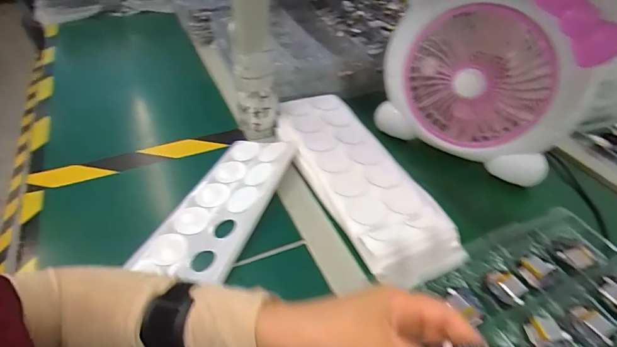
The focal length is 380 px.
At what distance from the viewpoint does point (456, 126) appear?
58.7 cm

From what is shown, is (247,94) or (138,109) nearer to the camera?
(247,94)

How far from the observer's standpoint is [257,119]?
0.562 m

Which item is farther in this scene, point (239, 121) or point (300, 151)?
point (239, 121)

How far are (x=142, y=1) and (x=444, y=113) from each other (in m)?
0.755

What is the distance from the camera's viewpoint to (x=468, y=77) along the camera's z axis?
478mm

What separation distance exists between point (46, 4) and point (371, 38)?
771 mm

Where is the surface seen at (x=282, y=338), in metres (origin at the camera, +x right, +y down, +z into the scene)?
(-0.016, 0.099, 0.228)

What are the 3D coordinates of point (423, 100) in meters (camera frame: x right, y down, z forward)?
(0.171, -0.108, 0.568)

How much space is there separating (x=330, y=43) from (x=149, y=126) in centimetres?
79.7

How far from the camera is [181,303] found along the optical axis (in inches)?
10.53

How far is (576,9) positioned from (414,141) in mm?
261

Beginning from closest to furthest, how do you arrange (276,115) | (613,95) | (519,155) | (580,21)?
(580,21) < (519,155) < (276,115) < (613,95)

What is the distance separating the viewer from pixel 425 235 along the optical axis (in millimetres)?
418

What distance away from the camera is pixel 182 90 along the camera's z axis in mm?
1119

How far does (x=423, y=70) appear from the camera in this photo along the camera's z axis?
536mm

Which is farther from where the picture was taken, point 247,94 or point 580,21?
point 247,94

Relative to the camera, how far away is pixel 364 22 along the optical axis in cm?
80.2

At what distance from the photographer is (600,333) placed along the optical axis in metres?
0.373

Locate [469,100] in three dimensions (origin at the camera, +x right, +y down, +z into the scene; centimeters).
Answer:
(23.9, -10.8, 56.3)

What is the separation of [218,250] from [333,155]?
0.193m

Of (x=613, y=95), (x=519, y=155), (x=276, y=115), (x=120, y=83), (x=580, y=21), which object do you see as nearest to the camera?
(x=580, y=21)

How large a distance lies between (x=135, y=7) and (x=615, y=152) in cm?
102.3
